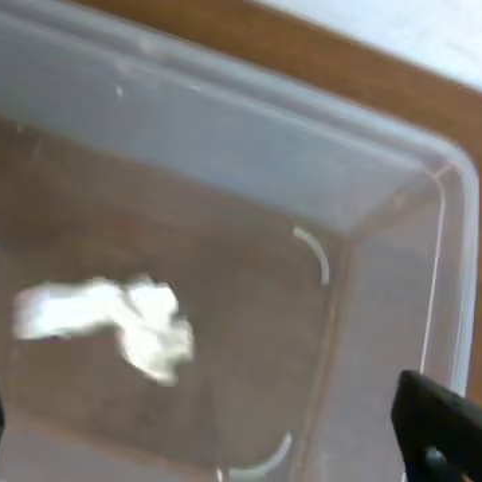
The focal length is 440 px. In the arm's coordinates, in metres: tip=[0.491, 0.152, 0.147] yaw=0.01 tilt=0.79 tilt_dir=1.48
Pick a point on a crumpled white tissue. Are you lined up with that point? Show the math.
Crumpled white tissue: pixel (106, 322)
Going straight down, the gripper lands at: (170, 392)
Error right in the picture ≈ -0.037 m
Error up in the picture ≈ 0.036 m
Picture right, in the arm's axes = (cos(yaw), sin(yaw)) = (cos(0.01), sin(0.01)) = (1.000, 0.010)
Picture up, in the arm's axes = (-sin(yaw), cos(yaw)) = (-0.010, 1.000)
Move = error right * picture right + error up * picture up = -0.037 * (1.000, 0.010) + 0.036 * (-0.010, 1.000) = (-0.037, 0.036) m
Target = tip + move = (0.491, 0.152) + (-0.037, 0.036) = (0.454, 0.188) m
Distance to move = sqrt((-0.037)^2 + 0.036^2) = 0.052 m
Lined up (within 0.02 m)? 0.052 >= 0.02, so no
